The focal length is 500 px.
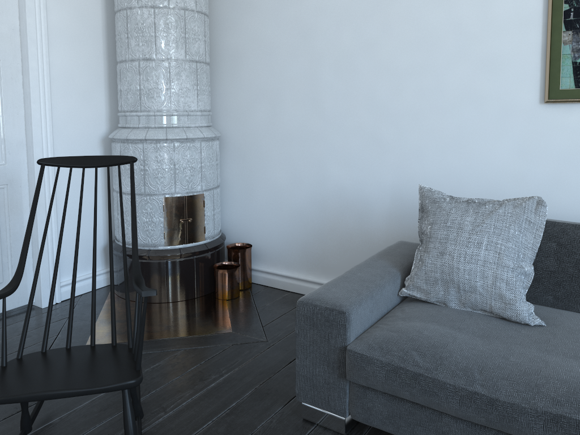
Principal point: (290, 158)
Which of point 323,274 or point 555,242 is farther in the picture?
point 323,274

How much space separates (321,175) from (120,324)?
57.0 inches

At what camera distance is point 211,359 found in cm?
240

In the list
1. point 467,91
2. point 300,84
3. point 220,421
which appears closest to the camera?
point 220,421

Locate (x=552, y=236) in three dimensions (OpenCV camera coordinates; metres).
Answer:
(1.09, 0.32, 2.06)

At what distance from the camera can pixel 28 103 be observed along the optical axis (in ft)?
9.67

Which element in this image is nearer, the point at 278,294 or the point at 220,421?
the point at 220,421

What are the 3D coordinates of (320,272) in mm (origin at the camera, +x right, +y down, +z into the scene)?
(193, 727, 3176)

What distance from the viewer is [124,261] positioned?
76.0 inches

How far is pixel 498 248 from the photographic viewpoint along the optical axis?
1942 millimetres

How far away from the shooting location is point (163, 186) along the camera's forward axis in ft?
10.1

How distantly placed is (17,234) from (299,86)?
75.7 inches

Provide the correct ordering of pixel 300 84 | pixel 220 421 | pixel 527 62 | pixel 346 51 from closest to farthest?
pixel 220 421 → pixel 527 62 → pixel 346 51 → pixel 300 84

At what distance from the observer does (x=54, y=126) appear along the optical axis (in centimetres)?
308

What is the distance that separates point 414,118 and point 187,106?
1397mm

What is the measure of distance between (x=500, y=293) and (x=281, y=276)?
5.62 feet

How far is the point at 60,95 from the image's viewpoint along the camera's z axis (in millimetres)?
3109

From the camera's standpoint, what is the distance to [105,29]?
11.0 feet

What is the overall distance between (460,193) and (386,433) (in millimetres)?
1279

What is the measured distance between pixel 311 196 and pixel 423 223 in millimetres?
1083

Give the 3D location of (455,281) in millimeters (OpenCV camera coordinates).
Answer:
(651, 486, 1966)

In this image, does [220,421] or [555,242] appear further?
[555,242]

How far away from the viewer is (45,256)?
120 inches
